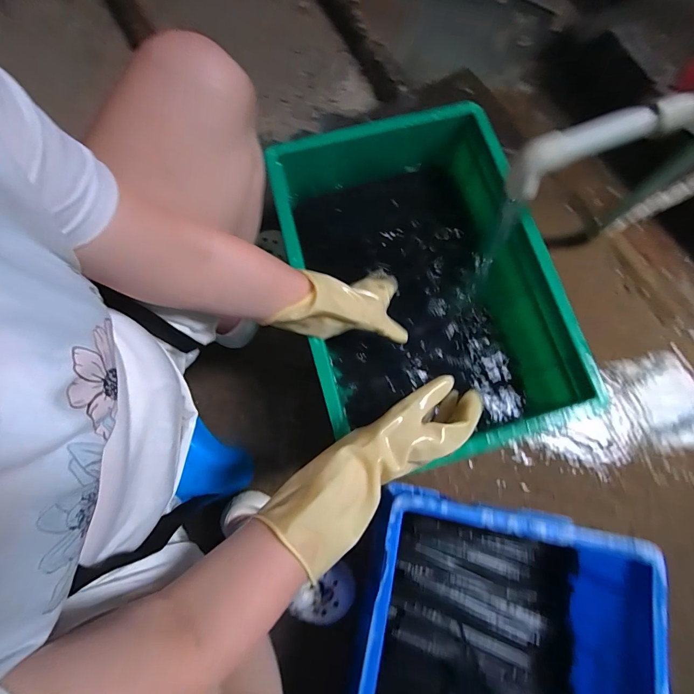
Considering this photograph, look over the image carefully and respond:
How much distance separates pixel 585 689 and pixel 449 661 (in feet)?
0.605

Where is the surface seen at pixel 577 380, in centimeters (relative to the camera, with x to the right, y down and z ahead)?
(33.4, 4.9, 53.1)

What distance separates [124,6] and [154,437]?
4.470 ft

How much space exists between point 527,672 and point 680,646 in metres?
0.300

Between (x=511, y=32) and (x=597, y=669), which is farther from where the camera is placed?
(x=511, y=32)

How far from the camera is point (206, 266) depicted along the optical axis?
0.360 metres

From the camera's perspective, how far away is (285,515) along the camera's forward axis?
0.321m

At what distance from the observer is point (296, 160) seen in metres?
0.586

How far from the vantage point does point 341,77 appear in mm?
992

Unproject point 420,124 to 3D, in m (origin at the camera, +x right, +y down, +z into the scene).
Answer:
(0.118, -0.361, 0.595)

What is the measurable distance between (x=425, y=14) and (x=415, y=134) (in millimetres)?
836

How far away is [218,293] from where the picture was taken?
373 mm

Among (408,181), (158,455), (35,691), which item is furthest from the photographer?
(408,181)

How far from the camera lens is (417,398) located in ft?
1.309

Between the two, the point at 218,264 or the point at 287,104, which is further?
the point at 287,104

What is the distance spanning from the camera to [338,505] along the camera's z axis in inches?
13.24

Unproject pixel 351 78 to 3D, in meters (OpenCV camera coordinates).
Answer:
(0.012, -0.718, 0.982)

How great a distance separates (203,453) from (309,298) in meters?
0.289

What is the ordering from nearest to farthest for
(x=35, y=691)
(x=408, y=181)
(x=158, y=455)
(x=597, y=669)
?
(x=35, y=691) < (x=158, y=455) < (x=597, y=669) < (x=408, y=181)

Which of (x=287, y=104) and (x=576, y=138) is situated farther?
(x=287, y=104)

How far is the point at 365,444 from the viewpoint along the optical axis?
1.201ft

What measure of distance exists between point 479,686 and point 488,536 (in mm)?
201

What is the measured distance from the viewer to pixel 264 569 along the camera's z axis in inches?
11.31
